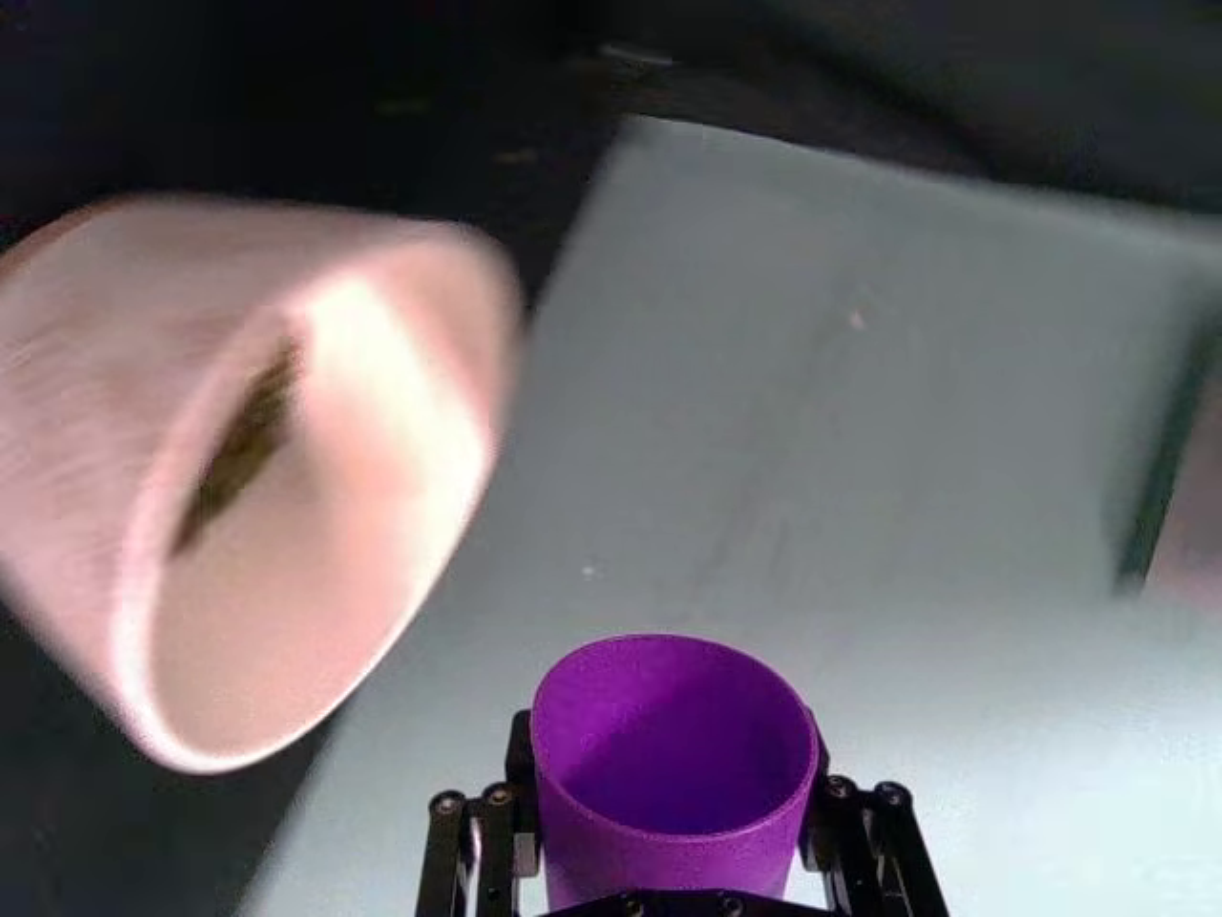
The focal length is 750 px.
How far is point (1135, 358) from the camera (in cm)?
70.2
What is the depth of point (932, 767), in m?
0.651
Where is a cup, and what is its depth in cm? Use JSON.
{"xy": [669, 755], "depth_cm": 16.1}
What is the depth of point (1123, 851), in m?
0.622
